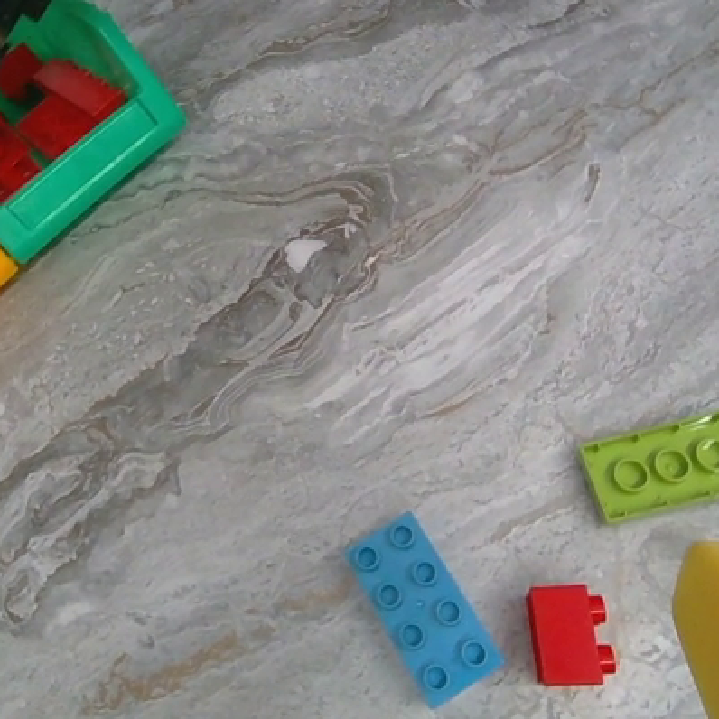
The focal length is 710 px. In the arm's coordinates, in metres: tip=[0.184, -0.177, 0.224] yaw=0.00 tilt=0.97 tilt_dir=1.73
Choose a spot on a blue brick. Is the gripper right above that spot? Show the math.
Blue brick: at (439, 638)
Going straight down, the gripper lands at: (439, 662)
Offset right in the image: about 0.001 m
Offset up in the image: about 0.008 m
Image right, in the arm's axes = (cos(yaw), sin(yaw)) = (cos(0.00), sin(0.00)) = (1.000, 0.000)
Image up, in the arm's axes = (-sin(yaw), cos(yaw)) = (0.000, 1.000)
Move = offset right * image right + offset up * image up = 0.001 * (1.000, 0.000) + 0.008 * (0.000, 1.000) = (0.001, 0.008) m
Target = tip + move = (0.184, -0.177) + (0.001, 0.008) = (0.185, -0.169) m
Distance to move = sqrt(0.001^2 + 0.008^2) = 0.008 m
Lined up (within 0.02 m)? 0.008 < 0.02, so yes
